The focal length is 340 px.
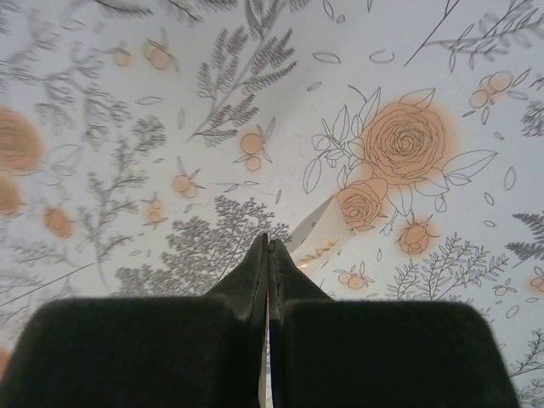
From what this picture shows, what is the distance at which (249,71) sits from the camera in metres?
0.160

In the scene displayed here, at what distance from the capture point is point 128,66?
0.165 metres

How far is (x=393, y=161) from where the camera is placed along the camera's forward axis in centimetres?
17.1

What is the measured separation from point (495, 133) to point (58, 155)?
234 millimetres

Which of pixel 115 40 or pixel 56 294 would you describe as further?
pixel 56 294

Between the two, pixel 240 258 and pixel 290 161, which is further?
pixel 240 258

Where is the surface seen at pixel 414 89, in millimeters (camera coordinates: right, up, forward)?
(66, 53, 156)

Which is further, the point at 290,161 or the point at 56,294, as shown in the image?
the point at 56,294

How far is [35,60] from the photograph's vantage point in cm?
16.9

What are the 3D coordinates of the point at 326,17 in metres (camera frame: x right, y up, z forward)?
(0.023, 0.082, 0.147)

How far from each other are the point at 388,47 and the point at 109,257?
206 millimetres

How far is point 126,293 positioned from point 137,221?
62 mm

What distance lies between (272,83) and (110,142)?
96 mm

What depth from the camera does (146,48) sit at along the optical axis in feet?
0.526

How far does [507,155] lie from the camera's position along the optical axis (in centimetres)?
16.4

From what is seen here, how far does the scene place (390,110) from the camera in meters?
0.161

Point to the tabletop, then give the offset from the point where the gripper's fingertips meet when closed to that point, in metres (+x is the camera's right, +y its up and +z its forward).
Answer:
[127, 102], offset (-0.074, 0.071, 0.024)

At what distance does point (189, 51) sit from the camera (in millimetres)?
159
